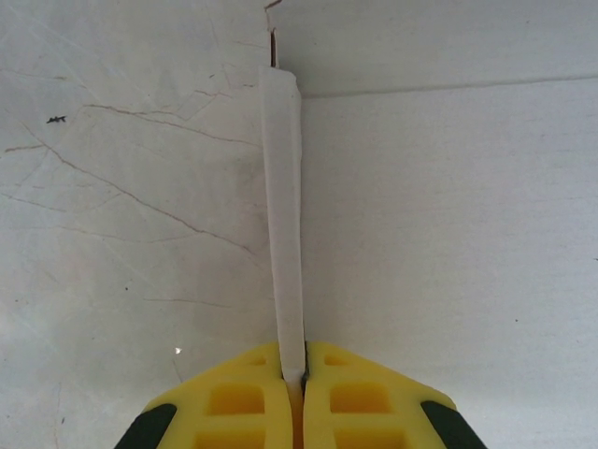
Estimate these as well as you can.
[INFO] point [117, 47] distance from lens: 0.09m.
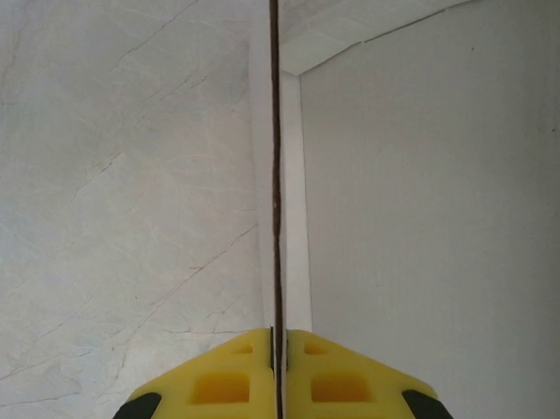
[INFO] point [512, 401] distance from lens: 0.21m.
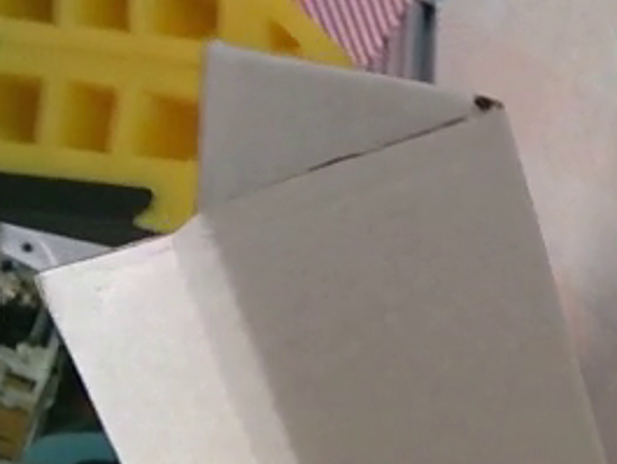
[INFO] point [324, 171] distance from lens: 0.09m.
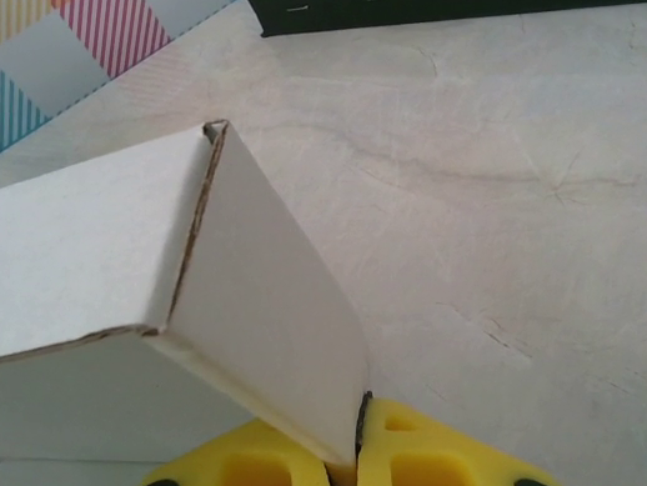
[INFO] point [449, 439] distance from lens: 0.07m.
